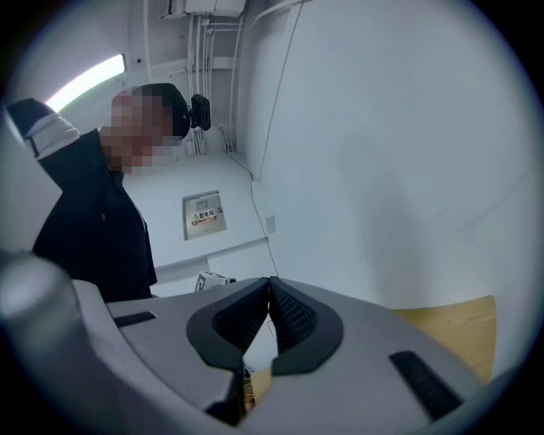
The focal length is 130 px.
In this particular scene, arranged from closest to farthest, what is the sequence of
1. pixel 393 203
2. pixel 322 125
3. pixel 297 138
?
pixel 393 203
pixel 322 125
pixel 297 138

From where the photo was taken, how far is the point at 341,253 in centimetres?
62.5

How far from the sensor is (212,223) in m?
1.321

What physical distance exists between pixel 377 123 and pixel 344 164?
0.684 ft

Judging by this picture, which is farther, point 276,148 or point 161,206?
point 161,206

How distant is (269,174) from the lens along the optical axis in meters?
1.176

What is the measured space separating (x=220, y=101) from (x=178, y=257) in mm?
1858

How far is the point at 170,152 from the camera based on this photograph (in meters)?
1.533

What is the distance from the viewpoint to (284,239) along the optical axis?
4.042ft

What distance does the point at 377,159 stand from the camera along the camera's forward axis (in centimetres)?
35.2

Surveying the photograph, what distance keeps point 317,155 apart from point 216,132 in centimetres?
165.9

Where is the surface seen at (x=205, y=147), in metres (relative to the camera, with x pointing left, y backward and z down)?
(1.017, -1.670, -1.044)

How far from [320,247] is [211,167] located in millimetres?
1707

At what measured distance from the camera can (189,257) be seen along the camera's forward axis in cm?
107.7

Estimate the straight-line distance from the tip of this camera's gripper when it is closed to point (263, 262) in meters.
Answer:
1.214

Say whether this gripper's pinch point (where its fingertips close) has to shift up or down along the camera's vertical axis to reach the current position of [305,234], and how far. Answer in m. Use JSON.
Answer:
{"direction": "down", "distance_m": 0.077}

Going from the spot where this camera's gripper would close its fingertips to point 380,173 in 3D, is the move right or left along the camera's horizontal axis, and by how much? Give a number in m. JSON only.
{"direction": "right", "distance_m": 0.381}

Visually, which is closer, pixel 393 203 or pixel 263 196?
pixel 393 203

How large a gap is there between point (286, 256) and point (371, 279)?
2.878ft

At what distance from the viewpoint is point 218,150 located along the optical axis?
181.0 cm

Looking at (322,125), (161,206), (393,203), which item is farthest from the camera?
(161,206)

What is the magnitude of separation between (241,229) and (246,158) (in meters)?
1.012

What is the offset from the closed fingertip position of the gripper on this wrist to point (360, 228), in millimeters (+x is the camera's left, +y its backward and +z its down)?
(-387, -387, 0)

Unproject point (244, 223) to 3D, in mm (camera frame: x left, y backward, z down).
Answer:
(307, -1361, 68)

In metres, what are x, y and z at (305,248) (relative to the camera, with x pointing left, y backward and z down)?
(-0.243, -0.928, 0.237)

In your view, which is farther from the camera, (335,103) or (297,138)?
(297,138)

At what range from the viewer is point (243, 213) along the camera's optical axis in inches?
55.51
